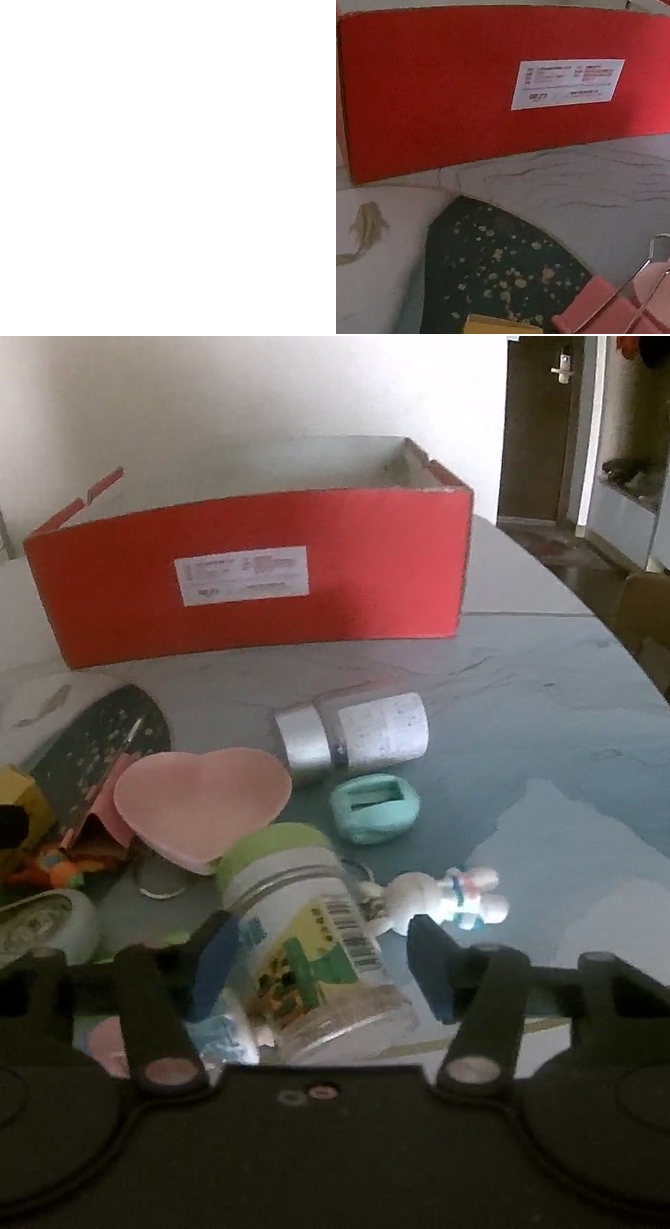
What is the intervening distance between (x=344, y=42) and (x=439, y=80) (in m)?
0.06

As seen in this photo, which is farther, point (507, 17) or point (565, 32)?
point (565, 32)

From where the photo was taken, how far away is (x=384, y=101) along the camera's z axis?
227mm

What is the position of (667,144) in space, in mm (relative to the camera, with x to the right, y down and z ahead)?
(131, -22, 343)

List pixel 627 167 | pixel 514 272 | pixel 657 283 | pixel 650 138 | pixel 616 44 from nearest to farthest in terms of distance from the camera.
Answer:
pixel 657 283 → pixel 514 272 → pixel 616 44 → pixel 627 167 → pixel 650 138

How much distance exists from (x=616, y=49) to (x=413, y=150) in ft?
0.46

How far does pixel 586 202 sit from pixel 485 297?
97mm

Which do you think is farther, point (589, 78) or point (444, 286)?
point (589, 78)

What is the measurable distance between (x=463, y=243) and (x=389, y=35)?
11.2cm

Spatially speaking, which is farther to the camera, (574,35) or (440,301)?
(574,35)

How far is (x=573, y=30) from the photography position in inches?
9.72

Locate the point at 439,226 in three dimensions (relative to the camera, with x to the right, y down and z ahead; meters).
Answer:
(-0.034, 0.032, 0.236)

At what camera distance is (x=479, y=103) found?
0.26 m

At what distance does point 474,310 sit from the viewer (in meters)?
0.20

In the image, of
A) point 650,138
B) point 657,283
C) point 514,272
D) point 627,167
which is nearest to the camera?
point 657,283

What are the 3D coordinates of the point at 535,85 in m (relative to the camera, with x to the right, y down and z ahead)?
(0.020, -0.049, 0.264)

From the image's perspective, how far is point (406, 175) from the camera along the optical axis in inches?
10.52

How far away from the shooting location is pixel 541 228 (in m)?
0.24

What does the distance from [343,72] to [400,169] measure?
7.6 cm

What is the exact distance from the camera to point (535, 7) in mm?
226

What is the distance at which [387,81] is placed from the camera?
0.722ft

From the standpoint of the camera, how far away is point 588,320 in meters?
0.18

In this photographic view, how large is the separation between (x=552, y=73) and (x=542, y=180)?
0.07m
